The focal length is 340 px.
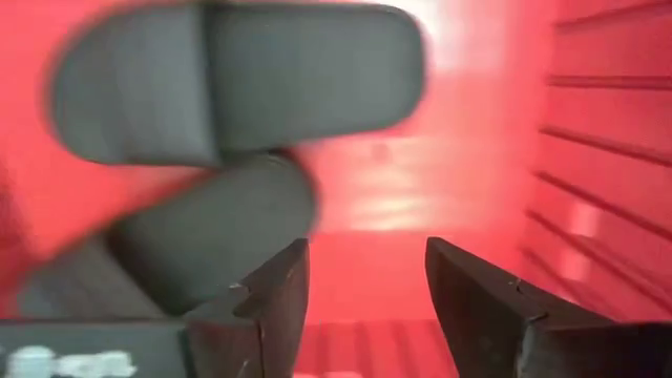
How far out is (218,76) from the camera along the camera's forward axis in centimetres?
21.8

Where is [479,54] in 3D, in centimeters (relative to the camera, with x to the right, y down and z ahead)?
(9.9, -9.6, 23.5)

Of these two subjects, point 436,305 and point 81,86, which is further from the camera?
point 81,86

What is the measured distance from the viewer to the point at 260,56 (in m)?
0.217

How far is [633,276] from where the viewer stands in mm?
178

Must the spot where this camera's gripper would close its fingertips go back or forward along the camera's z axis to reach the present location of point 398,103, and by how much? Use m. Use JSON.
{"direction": "forward", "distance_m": 0.118}

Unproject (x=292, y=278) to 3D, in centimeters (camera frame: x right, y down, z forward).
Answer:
(-1.0, 2.0, 7.7)

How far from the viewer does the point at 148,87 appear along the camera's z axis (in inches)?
8.04

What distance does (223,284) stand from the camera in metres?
0.245

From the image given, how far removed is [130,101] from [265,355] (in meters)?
0.206

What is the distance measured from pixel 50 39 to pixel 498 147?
0.317 m

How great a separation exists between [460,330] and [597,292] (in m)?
0.175

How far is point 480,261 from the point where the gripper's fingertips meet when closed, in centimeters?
3.5

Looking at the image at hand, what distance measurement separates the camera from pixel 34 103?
23.1 centimetres

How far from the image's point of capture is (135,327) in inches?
1.39

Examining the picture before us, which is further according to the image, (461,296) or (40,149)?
(40,149)

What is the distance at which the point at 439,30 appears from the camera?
9.04 inches

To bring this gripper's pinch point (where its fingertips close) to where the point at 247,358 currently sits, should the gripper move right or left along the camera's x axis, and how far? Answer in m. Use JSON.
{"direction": "left", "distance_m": 0.024}

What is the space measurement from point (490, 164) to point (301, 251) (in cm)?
21.3

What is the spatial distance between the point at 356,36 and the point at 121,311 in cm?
22.9

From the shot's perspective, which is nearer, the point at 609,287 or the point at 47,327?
the point at 47,327

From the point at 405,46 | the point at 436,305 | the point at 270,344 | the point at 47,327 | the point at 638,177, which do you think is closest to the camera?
the point at 47,327

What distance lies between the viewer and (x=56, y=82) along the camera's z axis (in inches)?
8.30

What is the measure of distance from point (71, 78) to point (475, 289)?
0.835 ft

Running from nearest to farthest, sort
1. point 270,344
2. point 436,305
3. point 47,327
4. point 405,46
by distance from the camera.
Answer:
point 47,327 < point 270,344 < point 436,305 < point 405,46

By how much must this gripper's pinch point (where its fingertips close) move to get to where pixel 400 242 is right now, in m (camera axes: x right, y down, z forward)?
(0.040, 0.022, 0.167)

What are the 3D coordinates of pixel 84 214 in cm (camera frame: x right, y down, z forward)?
(-19.2, 1.7, 25.5)
